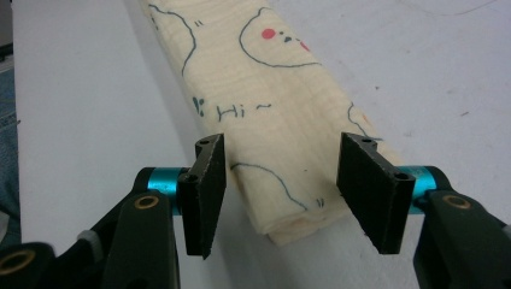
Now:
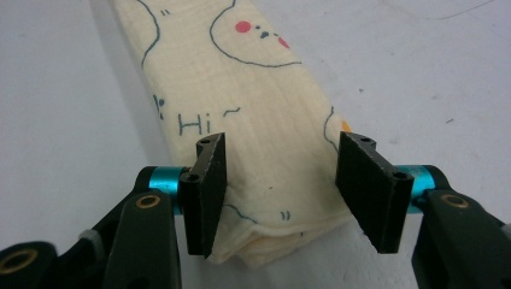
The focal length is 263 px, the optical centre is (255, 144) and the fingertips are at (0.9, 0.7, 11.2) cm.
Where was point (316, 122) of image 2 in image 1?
[334, 117]
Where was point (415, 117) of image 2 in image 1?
[429, 111]
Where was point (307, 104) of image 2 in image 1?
[327, 100]
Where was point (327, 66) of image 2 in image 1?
[344, 67]
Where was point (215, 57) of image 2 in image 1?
[244, 62]
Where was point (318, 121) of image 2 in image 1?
[337, 116]
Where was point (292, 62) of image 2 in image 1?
[313, 62]
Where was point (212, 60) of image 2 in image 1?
[243, 65]
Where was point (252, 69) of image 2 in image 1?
[279, 71]
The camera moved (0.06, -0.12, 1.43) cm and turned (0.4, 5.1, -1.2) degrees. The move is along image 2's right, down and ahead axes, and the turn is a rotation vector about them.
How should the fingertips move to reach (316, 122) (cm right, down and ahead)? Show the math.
Match in image 1: (334, 117)
Lens distortion: small
Without the rotation = (334, 117) rotated by (-0.4, -5.1, 1.2) degrees = (310, 121)
Parallax in x = 310 − 316 = -6 px, too small to triangulate
Depth ≈ 10.2 cm
Right of the camera = (x − centre x) × depth ÷ focal length = (316 − 255) × 10.2 ÷ 263 = 2.4 cm
Down from the camera = (y − centre y) × depth ÷ focal length = (122 − 144) × 10.2 ÷ 263 = -0.9 cm
Offset = (right, down, depth) − fingertips = (2.4, -0.9, 10.2) − (0.9, 0.7, 11.2) = (1.5, -1.6, -1.0) cm
Would the fingertips close on that exact spot? maybe
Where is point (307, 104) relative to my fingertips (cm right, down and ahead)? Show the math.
Match in image 1: (327, 100)
Lens distortion: small
Without the rotation = (327, 100) rotated by (-0.4, -5.1, 1.2) degrees = (303, 104)
Parallax in x = 303 − 307 = -4 px, too small to triangulate
Depth ≈ 10.6 cm
Right of the camera = (x − centre x) × depth ÷ focal length = (307 − 255) × 10.6 ÷ 263 = 2.1 cm
Down from the camera = (y − centre y) × depth ÷ focal length = (104 − 144) × 10.6 ÷ 263 = -1.6 cm
Offset = (right, down, depth) − fingertips = (2.1, -1.6, 10.6) − (0.9, 0.7, 11.2) = (1.2, -2.3, -0.6) cm
Would the fingertips close on that exact spot? no
